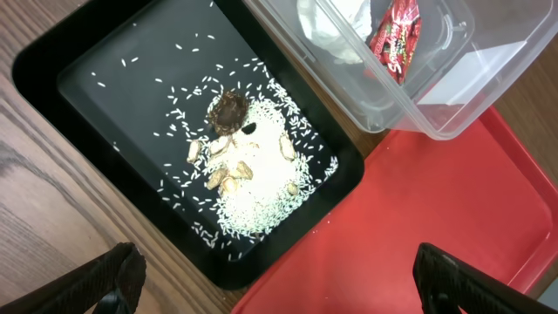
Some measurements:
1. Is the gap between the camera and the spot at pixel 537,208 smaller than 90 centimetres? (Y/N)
Y
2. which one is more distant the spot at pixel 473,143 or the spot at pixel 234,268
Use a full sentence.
Measured from the camera, the farther of the spot at pixel 473,143 and the spot at pixel 234,268 is the spot at pixel 473,143.
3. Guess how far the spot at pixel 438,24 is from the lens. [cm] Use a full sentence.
The spot at pixel 438,24 appears at a camera distance of 32 centimetres.
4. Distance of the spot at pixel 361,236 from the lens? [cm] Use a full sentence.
The spot at pixel 361,236 is at a depth of 33 centimetres.
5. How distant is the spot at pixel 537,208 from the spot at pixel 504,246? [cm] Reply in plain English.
Straight-line distance, the spot at pixel 504,246 to the spot at pixel 537,208: 7 centimetres.
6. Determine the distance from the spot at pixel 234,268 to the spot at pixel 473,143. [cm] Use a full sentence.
The distance separating the spot at pixel 234,268 and the spot at pixel 473,143 is roughly 32 centimetres.
